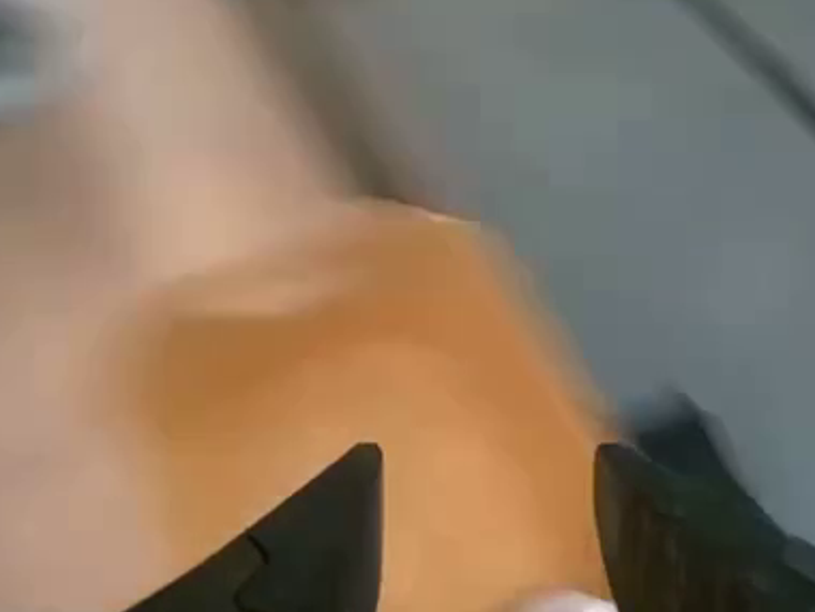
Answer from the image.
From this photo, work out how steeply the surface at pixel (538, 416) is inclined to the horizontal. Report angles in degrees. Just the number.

81

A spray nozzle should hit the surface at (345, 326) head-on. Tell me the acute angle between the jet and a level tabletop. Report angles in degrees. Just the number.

13

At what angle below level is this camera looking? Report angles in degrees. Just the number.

61

